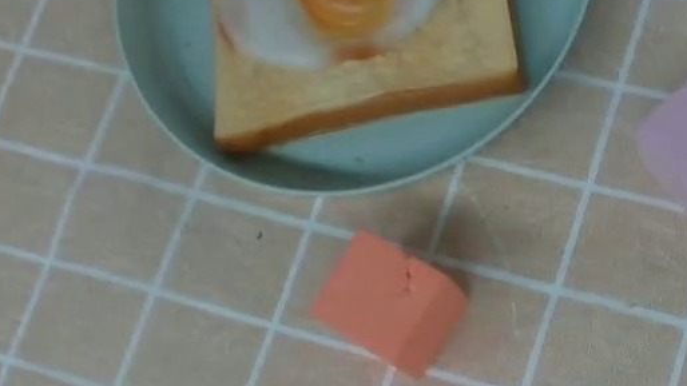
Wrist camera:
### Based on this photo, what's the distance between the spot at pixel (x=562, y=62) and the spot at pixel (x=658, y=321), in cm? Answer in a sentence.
The vector from the spot at pixel (x=562, y=62) to the spot at pixel (x=658, y=321) has a length of 9.7 cm.

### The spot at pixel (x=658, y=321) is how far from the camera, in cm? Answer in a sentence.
The depth of the spot at pixel (x=658, y=321) is 40.1 cm.

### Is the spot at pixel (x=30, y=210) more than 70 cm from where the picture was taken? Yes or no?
no

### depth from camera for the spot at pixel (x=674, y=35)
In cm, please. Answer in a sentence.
The photo places the spot at pixel (x=674, y=35) at a depth of 43.3 cm.

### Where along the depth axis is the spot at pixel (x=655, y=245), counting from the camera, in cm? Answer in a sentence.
Measured from the camera, the spot at pixel (x=655, y=245) is 41.0 cm away.

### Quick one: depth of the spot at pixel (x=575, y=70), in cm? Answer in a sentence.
In camera coordinates, the spot at pixel (x=575, y=70) has a depth of 44.1 cm.

